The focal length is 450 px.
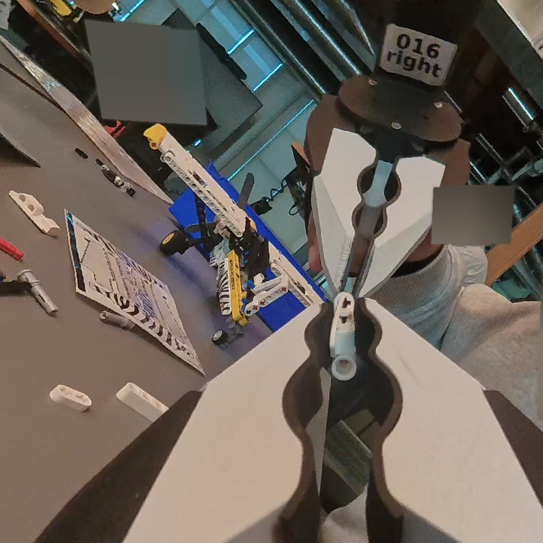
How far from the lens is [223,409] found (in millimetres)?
89

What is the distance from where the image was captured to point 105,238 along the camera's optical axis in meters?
0.421

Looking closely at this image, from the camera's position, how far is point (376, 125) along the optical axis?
253 mm

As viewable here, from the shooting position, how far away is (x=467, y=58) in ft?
13.252

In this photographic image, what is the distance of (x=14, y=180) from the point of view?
1.206 ft

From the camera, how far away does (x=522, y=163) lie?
4.046 m

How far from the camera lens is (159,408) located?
0.232 metres

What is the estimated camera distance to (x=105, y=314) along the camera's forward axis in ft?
0.933

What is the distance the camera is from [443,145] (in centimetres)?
25.0

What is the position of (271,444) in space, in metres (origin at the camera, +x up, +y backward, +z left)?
(-0.031, -0.079, 0.000)
